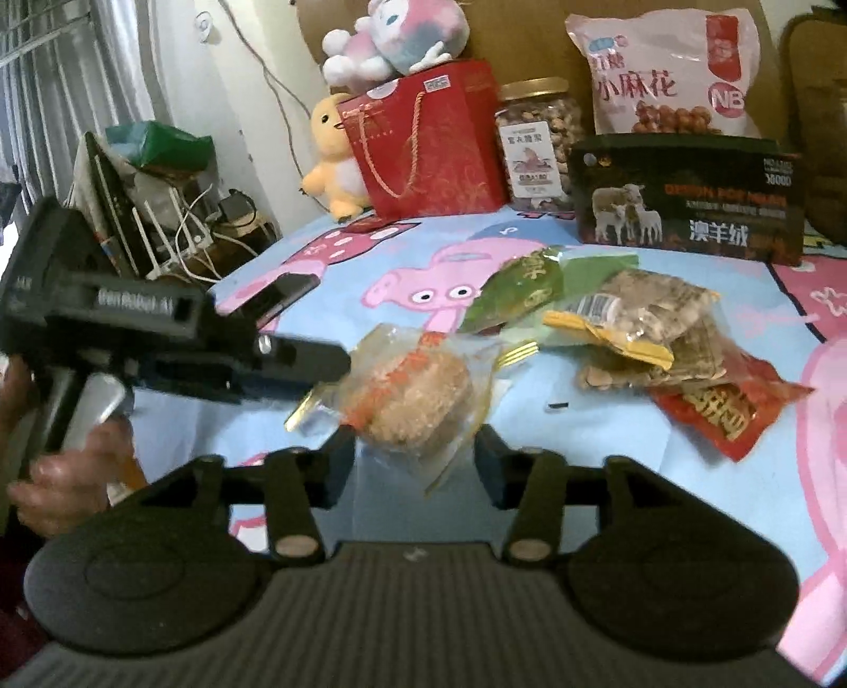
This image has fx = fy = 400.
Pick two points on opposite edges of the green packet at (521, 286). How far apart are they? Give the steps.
Actual span ≈ 6.7 cm
Edge pixels: (466, 312), (561, 268)
Span in pixels = √((561 - 466)² + (312 - 268)²) = 105 px
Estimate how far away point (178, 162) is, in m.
0.708
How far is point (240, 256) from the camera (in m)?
0.740
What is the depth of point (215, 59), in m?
0.584
